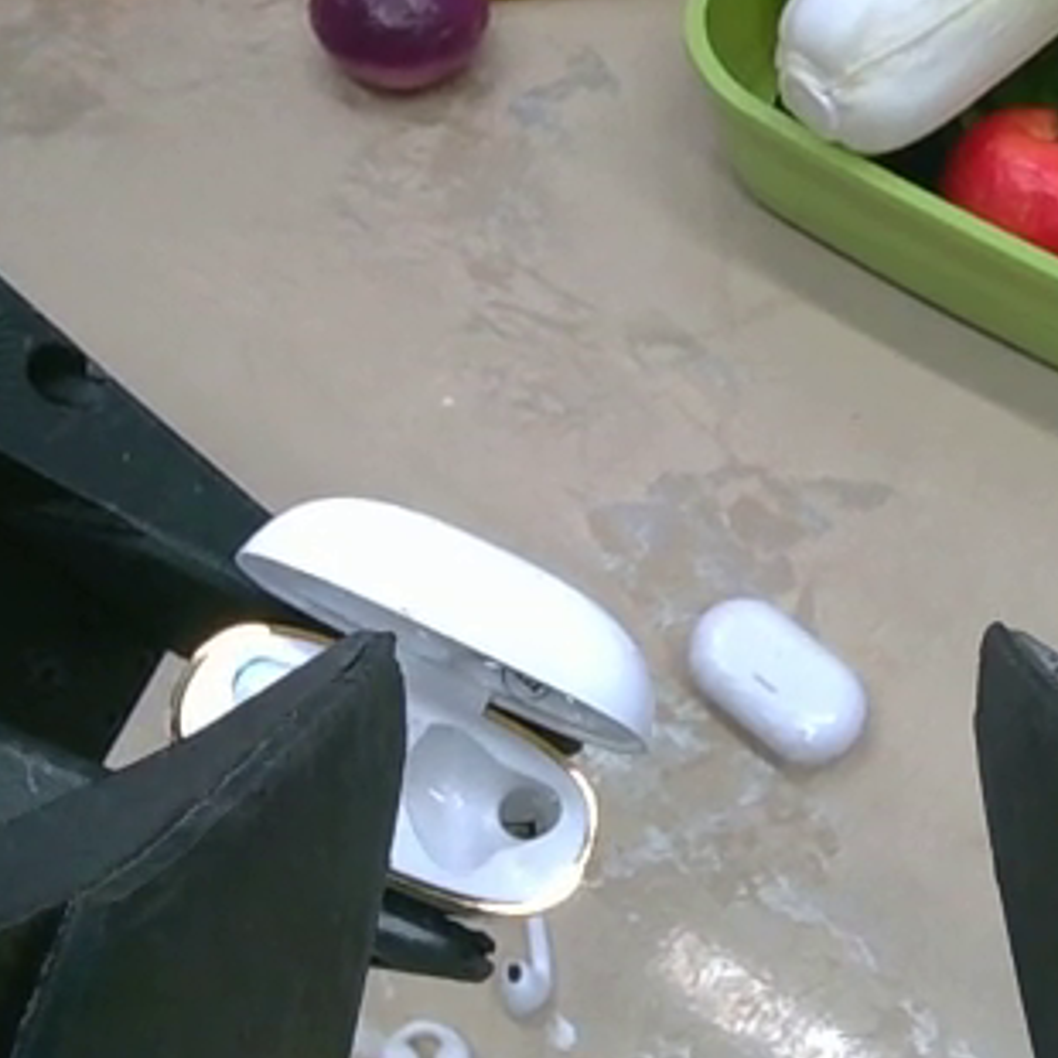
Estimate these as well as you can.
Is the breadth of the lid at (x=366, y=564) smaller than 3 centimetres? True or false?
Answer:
True.
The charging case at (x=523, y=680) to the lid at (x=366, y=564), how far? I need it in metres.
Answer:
0.023 metres.
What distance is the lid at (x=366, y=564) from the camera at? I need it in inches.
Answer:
5.9 inches.
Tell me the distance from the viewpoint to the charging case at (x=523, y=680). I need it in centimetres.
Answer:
15.6 centimetres.
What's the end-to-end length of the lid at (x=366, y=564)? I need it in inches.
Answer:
1.9 inches.
